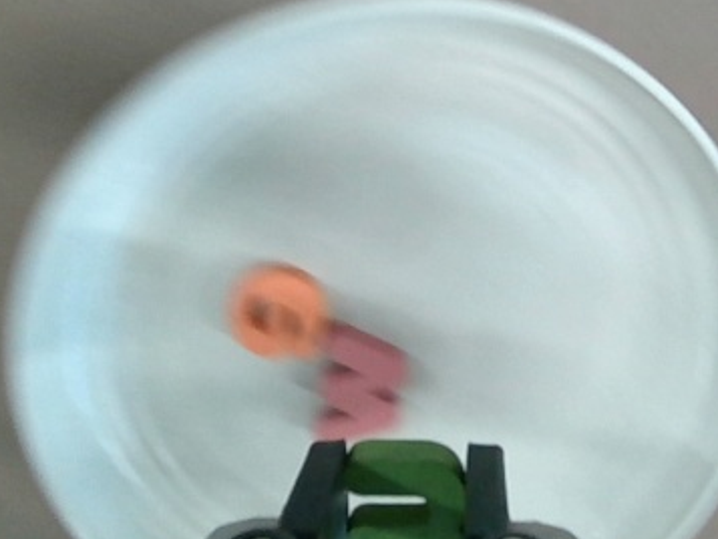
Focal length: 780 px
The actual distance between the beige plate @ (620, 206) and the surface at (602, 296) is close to 3 cm.
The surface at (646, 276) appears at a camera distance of 22 cm.
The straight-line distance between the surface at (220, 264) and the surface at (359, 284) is 4 cm.
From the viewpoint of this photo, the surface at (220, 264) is 22 cm away.
